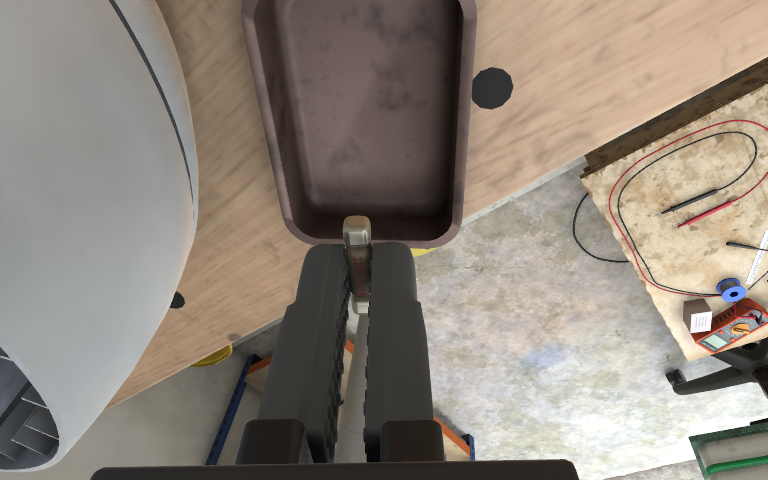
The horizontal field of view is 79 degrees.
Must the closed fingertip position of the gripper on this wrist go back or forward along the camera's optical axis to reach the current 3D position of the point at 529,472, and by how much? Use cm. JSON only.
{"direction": "back", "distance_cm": 6.6}

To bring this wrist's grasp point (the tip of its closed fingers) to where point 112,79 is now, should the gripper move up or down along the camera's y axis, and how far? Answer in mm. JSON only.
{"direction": "up", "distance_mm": 50}

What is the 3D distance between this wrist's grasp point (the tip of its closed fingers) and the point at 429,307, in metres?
1.427

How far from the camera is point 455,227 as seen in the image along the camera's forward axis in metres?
0.220

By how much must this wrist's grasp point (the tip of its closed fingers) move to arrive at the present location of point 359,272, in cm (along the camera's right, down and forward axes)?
(0.0, 0.2, -0.5)

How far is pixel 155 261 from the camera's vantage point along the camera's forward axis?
15.3 cm

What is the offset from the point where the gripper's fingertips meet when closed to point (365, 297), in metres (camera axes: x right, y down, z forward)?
(0.001, 0.009, 0.003)

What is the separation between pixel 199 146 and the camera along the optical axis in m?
0.238

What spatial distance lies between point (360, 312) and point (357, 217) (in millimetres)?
30

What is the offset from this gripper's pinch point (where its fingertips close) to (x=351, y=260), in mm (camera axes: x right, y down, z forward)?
(-2, -2, -7)

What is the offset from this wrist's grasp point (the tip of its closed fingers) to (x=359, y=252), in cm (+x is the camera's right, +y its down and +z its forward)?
(0.0, -0.4, -0.8)

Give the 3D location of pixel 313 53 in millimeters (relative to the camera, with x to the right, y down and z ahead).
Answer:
(-31, -81, 202)

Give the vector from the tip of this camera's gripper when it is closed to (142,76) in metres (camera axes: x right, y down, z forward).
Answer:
(-0.066, -0.056, 0.009)

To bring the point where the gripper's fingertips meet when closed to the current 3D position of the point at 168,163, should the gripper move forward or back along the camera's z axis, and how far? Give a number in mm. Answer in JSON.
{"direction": "forward", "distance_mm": 22}

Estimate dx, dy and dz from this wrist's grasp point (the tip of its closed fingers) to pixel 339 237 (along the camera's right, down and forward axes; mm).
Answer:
(-16, -8, 101)

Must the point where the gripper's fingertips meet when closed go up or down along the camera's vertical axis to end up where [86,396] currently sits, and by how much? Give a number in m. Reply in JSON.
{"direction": "down", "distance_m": 0.040}

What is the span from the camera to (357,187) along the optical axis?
24.2 cm

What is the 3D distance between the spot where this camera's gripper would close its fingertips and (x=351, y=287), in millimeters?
7
